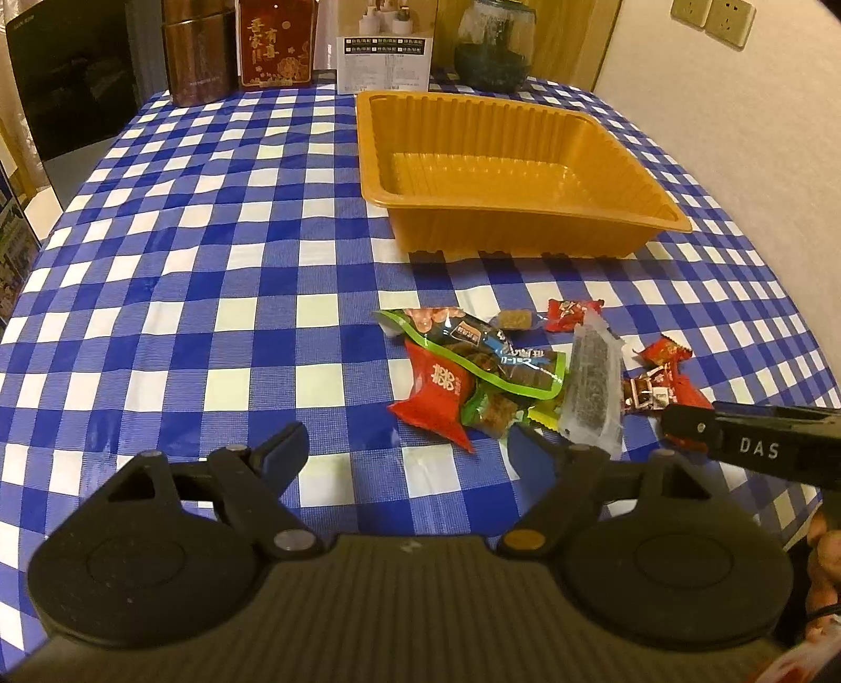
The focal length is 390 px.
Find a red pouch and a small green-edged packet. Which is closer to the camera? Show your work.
Red pouch: at (442, 387), depth: about 19.3 cm
Small green-edged packet: at (451, 333), depth: about 21.4 cm
Compare the depths: 19.3 < 21.4
Closer to the camera: red pouch
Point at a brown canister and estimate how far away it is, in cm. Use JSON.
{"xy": [200, 29], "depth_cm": 35.2}
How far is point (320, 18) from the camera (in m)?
0.44
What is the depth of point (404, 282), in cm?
27.2
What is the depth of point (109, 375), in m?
0.20
